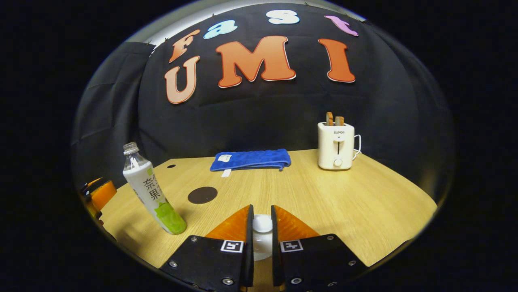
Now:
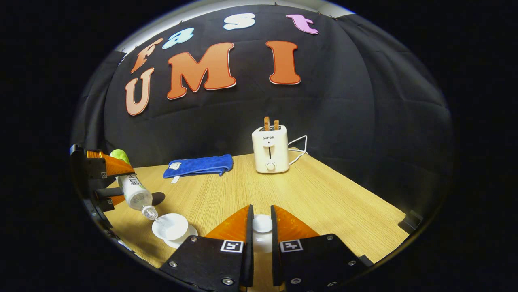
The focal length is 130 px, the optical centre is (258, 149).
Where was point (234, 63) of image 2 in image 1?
[292, 56]
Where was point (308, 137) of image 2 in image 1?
[361, 136]
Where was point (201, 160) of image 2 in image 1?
[256, 154]
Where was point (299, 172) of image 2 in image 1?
[361, 170]
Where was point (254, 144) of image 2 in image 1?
[322, 139]
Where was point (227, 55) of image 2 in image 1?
[282, 47]
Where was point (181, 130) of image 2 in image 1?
[233, 121]
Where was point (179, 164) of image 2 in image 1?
[228, 156]
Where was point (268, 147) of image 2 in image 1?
[338, 142]
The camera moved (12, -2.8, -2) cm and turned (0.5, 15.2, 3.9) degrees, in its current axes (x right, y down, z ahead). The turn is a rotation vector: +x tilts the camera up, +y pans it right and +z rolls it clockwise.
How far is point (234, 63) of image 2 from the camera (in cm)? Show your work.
Same point in image 1: (292, 56)
Lens distortion: too large to triangulate
Estimated depth ≈ 51.4 cm
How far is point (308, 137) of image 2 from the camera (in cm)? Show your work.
Same point in image 1: (361, 136)
Lens distortion: too large to triangulate
Estimated depth ≈ 75.6 cm
